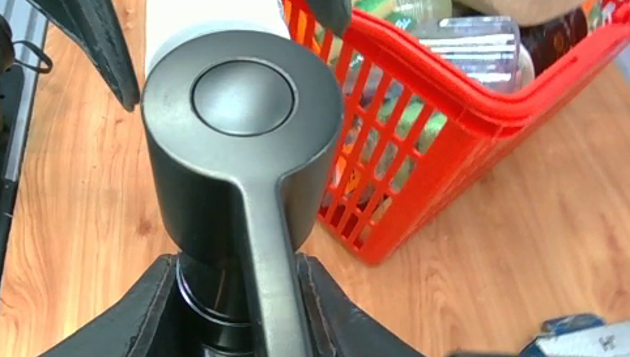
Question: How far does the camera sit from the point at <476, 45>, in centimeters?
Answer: 40.1

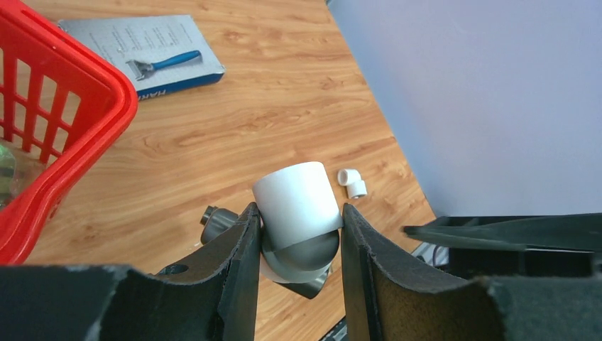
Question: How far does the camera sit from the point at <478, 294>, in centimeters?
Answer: 3.8

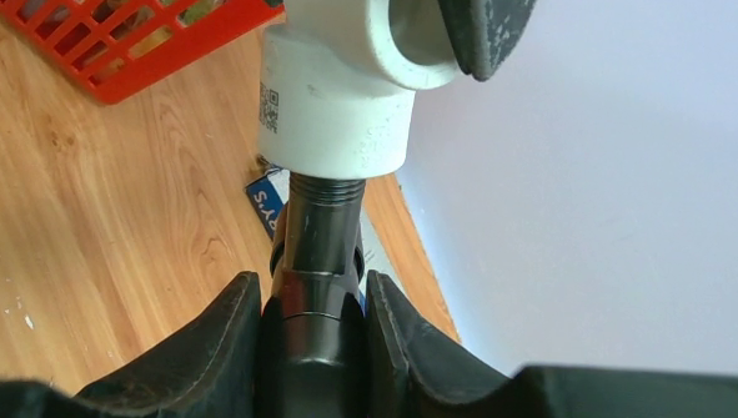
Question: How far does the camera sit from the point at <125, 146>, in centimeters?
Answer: 37.8

